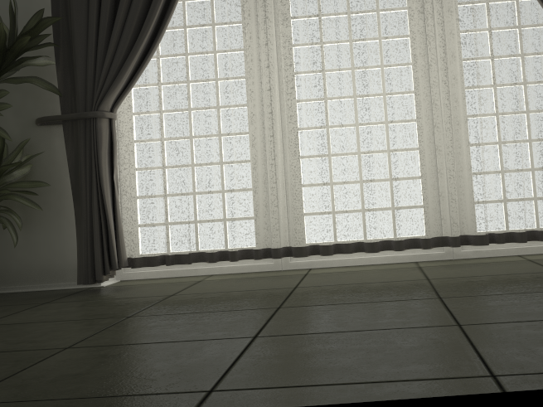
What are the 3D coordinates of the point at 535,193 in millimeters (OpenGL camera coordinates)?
(1421, 50, -3860)

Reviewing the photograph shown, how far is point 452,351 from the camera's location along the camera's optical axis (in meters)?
1.84

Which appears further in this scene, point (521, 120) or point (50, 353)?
point (521, 120)

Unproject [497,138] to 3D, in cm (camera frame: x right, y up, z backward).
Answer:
(122, 35, -386)

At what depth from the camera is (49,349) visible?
2.35m

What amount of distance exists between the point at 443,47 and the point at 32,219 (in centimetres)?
250

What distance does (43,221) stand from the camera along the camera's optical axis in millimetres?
4285

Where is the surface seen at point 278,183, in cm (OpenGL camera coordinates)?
(4, 11, -402)

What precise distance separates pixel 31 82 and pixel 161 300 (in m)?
1.47

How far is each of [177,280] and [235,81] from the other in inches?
46.1

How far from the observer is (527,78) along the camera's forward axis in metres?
3.89

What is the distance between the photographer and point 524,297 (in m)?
2.60

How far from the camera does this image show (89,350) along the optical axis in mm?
2281

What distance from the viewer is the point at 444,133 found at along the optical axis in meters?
3.89

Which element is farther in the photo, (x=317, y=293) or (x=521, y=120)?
(x=521, y=120)

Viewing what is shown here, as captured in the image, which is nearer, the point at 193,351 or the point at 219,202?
the point at 193,351

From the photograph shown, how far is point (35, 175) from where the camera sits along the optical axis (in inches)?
169

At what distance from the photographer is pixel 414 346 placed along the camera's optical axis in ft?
6.35

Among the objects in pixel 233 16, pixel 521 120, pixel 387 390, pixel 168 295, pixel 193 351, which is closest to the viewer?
pixel 387 390

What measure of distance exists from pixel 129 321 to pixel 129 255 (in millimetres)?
1423

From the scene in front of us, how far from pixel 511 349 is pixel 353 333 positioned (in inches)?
20.5

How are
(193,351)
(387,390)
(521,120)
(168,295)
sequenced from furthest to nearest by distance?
(521,120) → (168,295) → (193,351) → (387,390)

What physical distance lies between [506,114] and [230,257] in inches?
66.8
